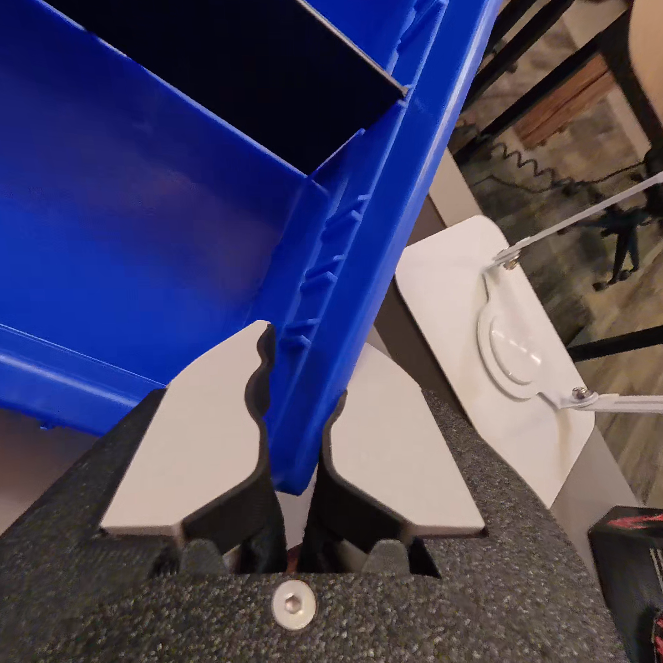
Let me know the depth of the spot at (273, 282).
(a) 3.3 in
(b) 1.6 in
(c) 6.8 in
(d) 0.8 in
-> (c)
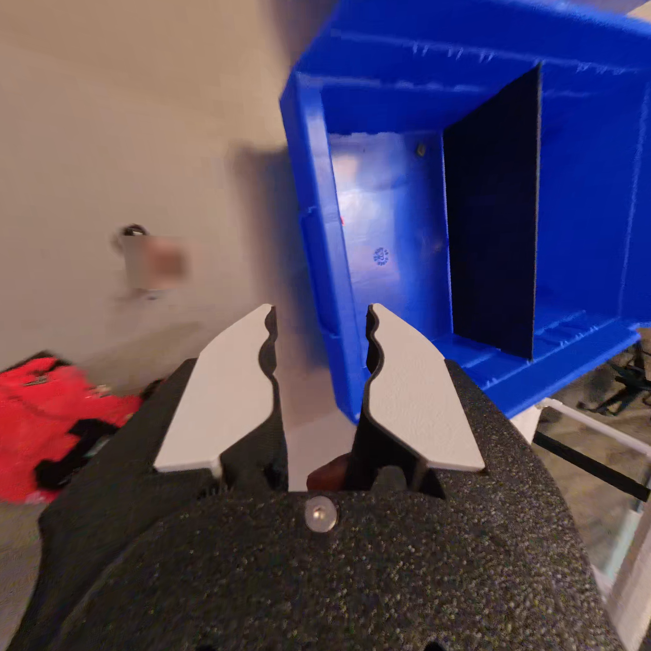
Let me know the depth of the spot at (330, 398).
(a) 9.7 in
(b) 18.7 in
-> (a)
